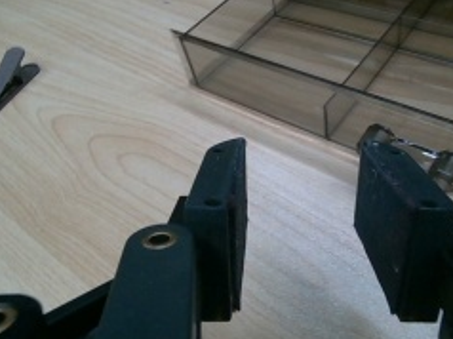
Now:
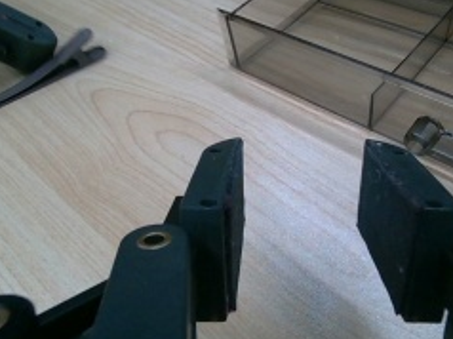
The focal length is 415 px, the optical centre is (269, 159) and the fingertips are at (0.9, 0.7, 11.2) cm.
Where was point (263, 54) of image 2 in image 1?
[221, 71]
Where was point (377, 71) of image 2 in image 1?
[329, 83]
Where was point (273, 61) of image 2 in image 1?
[231, 78]
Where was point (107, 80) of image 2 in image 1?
[68, 106]
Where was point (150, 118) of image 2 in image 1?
[111, 142]
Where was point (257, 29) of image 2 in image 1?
[211, 48]
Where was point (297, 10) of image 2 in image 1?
[254, 25]
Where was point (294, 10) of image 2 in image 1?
[251, 25]
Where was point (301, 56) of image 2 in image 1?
[258, 71]
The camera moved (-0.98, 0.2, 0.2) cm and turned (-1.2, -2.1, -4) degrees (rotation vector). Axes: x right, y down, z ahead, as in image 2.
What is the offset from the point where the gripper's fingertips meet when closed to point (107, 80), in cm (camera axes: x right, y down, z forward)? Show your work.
In image 1: (68, 106)
Lens distortion: small
With the camera's turn undone = (68, 106) rotated by (1.2, 2.1, 4) degrees = (90, 85)
Disparity in x = 90 - 107 = -17 px
Pixels from centre = 90 - 269 = -179 px
Depth = (focal length * move right - pixels from centre * move ahead) / disparity = (415 * (-0.98) - (-179) * 0.2) / (-17) = (-406.7 - (-35.8)) / (-17) = -370.9 / (-17) = 21.8 cm
Right of the camera = (x - centre x) * depth / focal length = (107 - 269) * 21.8 / 415 = -8.5 cm
Down from the camera = (y - centre y) * depth / focal length = (80 - 159) * 21.8 / 415 = -4.1 cm
Offset = (right, down, depth) - fingertips = (-8.5, -4.1, 21.8) - (0.9, 0.7, 11.2) = (-9.4, -4.8, 10.6) cm
Is that point where the fingertips would close? no
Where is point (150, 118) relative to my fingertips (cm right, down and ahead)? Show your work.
In image 1: (111, 142)
Lens distortion: small
With the camera's turn undone = (111, 142) rotated by (1.2, 2.1, 4) degrees = (130, 123)
Disparity in x = 130 - 150 = -20 px
Pixels from centre = 130 - 269 = -139 px
Depth = (focal length * move right - pixels from centre * move ahead) / disparity = (415 * (-0.98) - (-139) * 0.2) / (-20) = (-406.7 - (-27.8)) / (-20) = -378.9 / (-20) = 18.9 cm
Right of the camera = (x - centre x) * depth / focal length = (150 - 269) * 18.9 / 415 = -5.4 cm
Down from the camera = (y - centre y) * depth / focal length = (118 - 159) * 18.9 / 415 = -1.9 cm
Offset = (right, down, depth) - fingertips = (-5.4, -1.9, 18.9) - (0.9, 0.7, 11.2) = (-6.3, -2.6, 7.7) cm
Is that point where the fingertips would close? no
